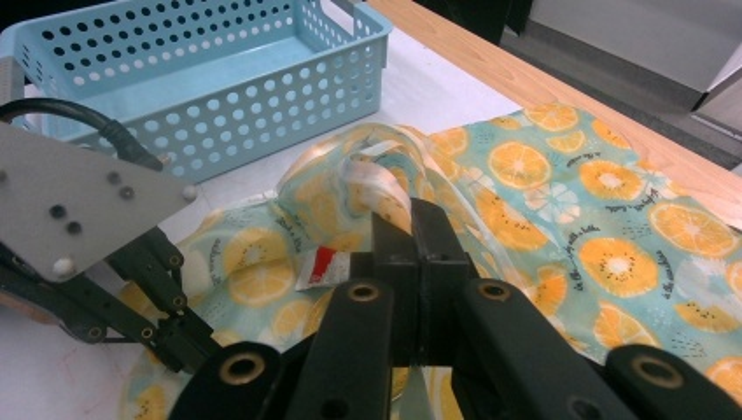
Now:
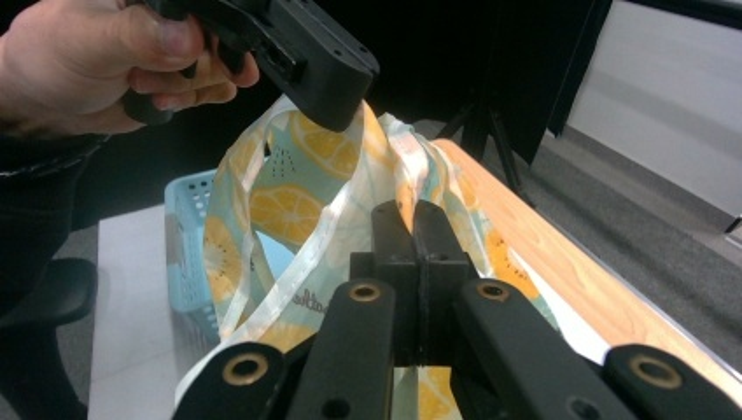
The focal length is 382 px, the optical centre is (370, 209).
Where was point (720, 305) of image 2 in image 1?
hidden
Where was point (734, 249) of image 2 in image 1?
[701, 126]
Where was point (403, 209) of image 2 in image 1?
moved
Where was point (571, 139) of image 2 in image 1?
[534, 35]
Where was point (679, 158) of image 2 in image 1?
[646, 37]
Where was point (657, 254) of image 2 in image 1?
hidden
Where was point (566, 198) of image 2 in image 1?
hidden
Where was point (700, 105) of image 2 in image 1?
out of view
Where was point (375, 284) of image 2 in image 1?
on the gripper
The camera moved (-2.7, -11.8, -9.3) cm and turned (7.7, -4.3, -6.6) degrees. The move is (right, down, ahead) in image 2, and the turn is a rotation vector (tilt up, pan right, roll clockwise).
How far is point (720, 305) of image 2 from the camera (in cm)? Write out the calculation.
Match in image 1: hidden, so can't triangulate
Depth ≈ 115.0 cm
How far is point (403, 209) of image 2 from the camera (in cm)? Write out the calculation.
Match in image 1: it moved, so can't triangulate
Depth ≈ 10.5 cm
